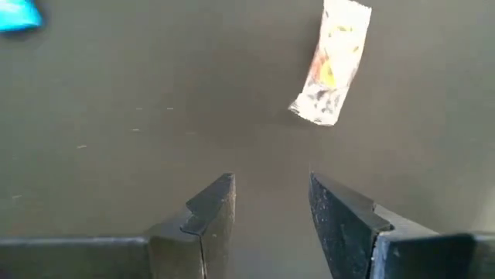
finger-to-stray blue-and-white sweet gap = 16 cm.
